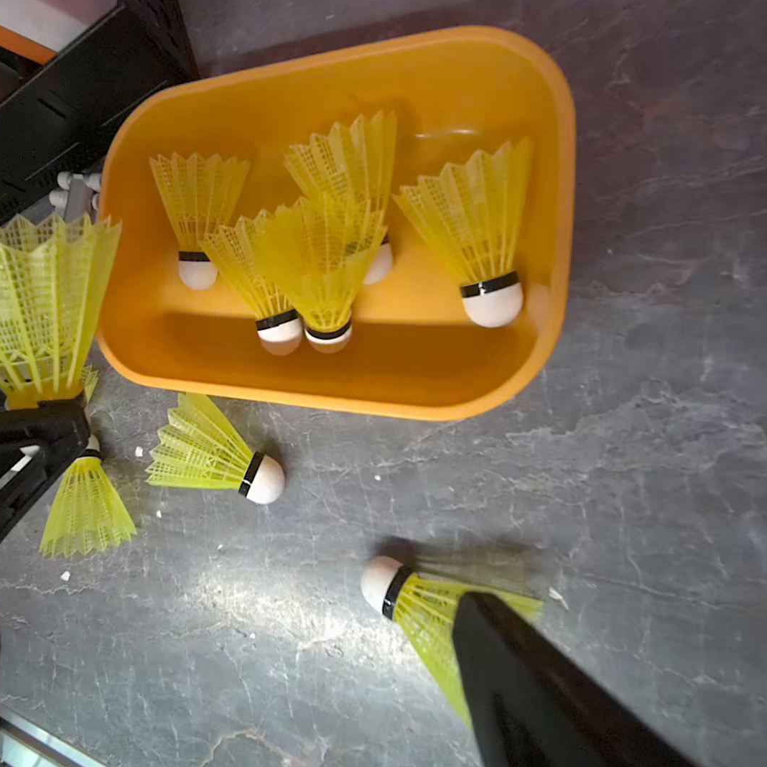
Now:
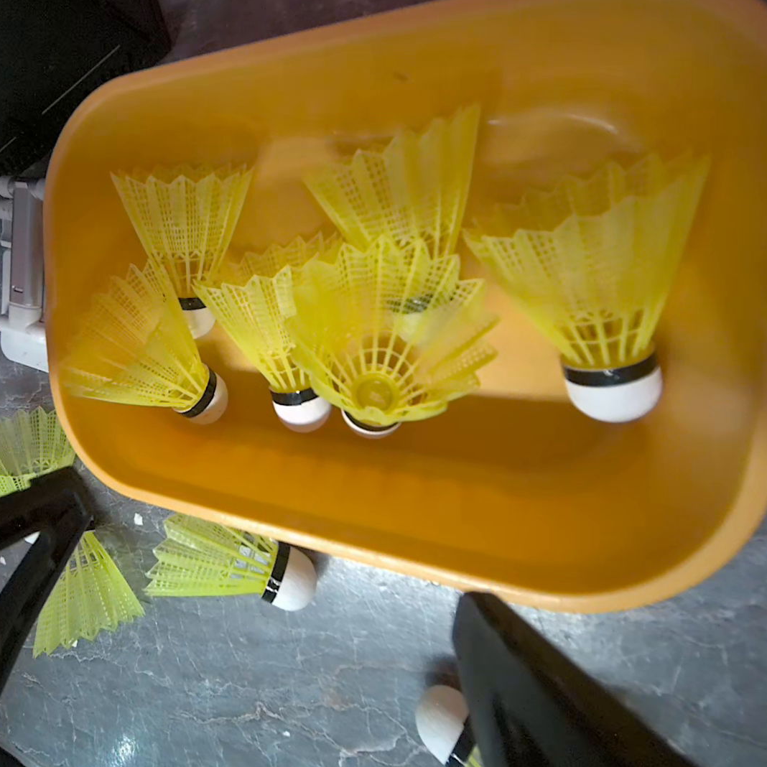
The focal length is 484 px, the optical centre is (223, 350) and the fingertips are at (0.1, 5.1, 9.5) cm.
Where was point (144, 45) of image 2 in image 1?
[183, 81]
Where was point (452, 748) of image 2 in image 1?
[386, 593]
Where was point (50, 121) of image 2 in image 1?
[107, 131]
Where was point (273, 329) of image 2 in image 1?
[256, 261]
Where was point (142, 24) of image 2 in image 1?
[184, 68]
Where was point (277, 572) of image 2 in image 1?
[250, 474]
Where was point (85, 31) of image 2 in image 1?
[144, 68]
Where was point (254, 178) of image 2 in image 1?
[251, 169]
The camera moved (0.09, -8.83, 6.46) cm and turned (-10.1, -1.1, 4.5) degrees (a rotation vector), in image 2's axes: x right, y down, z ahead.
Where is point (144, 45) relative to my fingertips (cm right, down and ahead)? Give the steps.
Match in image 1: (183, 81)
Lens distortion: small, but non-square pixels can throw off triangulation
Estimated depth ≈ 24.0 cm
Right of the camera ≈ -3.9 cm
Down from the camera ≈ -14.1 cm
From the fingertips = (right, down, depth) - fingertips = (-3.9, -14.1, 24.0) - (0.1, 5.1, 9.5) = (-4.0, -19.2, 14.5) cm
Between the fingers? no
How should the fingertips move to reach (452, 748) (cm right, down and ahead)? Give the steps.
Match in image 1: (386, 593)
Lens distortion: small
Corrected for the turn = (386, 593) rotated by (10.1, 1.1, -4.5) degrees = (400, 483)
Parallax in y = 483 - 748 = -265 px
Pixels from centre = 483 - 350 = 133 px
Depth = (focal length · move down - pixels from centre · move ahead) / parallax = (484 · (-8.83) - 133 · 6.46) / (-265) = (-4273.72 - 859.18) / (-265) = -5132.9 / (-265) = 19.4 cm
Right of the camera ≈ 9.2 cm
Down from the camera ≈ 14.9 cm
From the fingertips = (right, down, depth) - fingertips = (9.2, 14.9, 19.4) - (0.1, 5.1, 9.5) = (9.1, 9.8, 9.9) cm
Between the fingers? no
